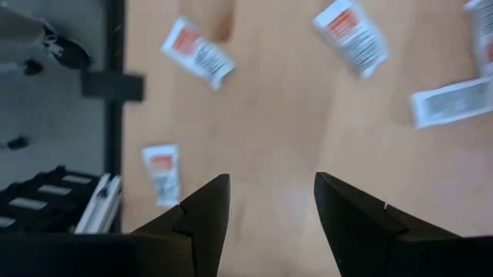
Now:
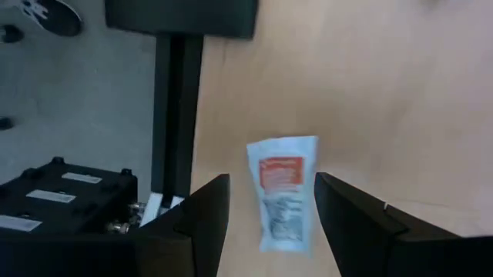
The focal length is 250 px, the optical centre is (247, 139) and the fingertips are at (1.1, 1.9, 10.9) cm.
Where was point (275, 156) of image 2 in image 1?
[158, 155]
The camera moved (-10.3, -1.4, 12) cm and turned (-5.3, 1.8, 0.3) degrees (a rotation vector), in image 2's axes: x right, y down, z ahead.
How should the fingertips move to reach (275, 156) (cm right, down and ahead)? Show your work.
In image 1: (158, 155)
Lens distortion: small
Corrected for the turn = (158, 155) rotated by (5.3, -1.8, -0.3) degrees = (149, 132)
Parallax in x = 149 - 275 = -126 px
Pixels from centre = 149 - 247 = -98 px
Depth = (focal length × move right - pixels from centre × move ahead) / parallax = (250 × (-10.3) - (-98) × 12) / (-126) = (-2575 - (-1176)) / (-126) = -1399 / (-126) = 11.1 cm
Right of the camera = (x - centre x) × depth / focal length = (275 - 247) × 11.1 / 250 = 1.2 cm
Down from the camera = (y - centre y) × depth / focal length = (156 - 139) × 11.1 / 250 = 0.8 cm
From the fingertips = (right, down, depth) - fingertips = (1.2, 0.8, 11.1) - (1.1, 1.9, 10.9) = (0.1, -1.1, 0.2) cm
Is that point where the fingertips would close? maybe
